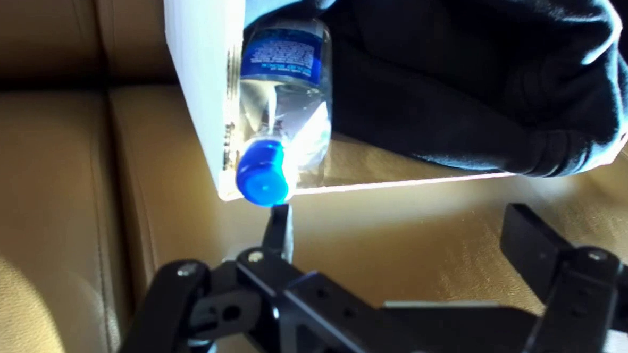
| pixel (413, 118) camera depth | 0.306 m |
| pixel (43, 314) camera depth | 0.211 m |
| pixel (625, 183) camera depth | 0.413 m |
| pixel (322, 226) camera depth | 0.305 m |
